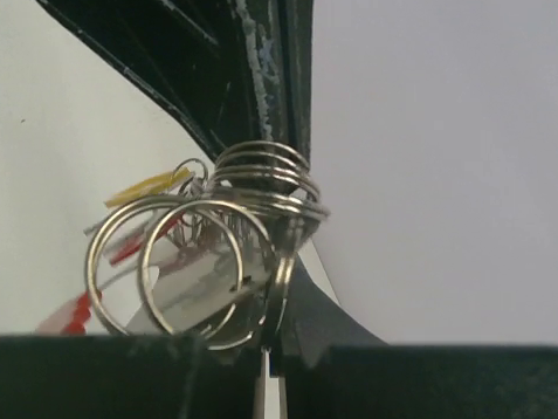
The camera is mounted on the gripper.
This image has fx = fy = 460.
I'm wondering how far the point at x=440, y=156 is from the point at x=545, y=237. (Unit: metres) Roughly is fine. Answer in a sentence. I'd say 0.17 m.
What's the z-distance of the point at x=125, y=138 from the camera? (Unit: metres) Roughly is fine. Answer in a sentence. The depth is 0.58 m.
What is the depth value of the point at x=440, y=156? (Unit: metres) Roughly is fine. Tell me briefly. Close to 0.66 m.
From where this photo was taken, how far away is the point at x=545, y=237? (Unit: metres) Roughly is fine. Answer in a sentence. I'd estimate 0.60 m.
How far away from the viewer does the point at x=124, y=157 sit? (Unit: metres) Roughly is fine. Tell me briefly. Close to 0.56 m.
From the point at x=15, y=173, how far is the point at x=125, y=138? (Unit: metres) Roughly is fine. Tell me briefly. About 0.16 m apart.
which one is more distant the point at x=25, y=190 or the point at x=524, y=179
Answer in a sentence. The point at x=524, y=179 sits farther back.
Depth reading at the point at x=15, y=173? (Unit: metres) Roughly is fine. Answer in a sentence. I'd estimate 0.45 m.
